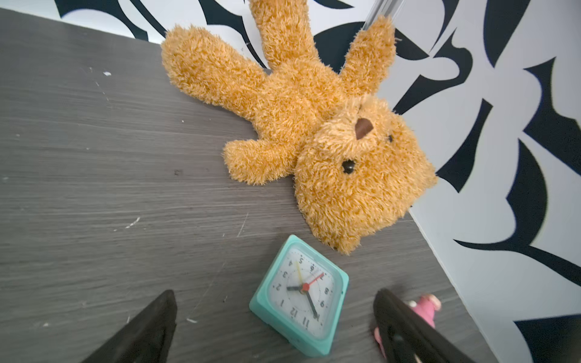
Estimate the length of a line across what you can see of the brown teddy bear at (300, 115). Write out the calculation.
Real size ≈ 20.7 cm
Endpoints: (225, 163), (394, 57)
Size in the image = √((394 − 225)² + (163 − 57)²) = 199 px
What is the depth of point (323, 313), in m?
0.15
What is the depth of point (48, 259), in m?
0.14
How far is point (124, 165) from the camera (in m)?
0.20
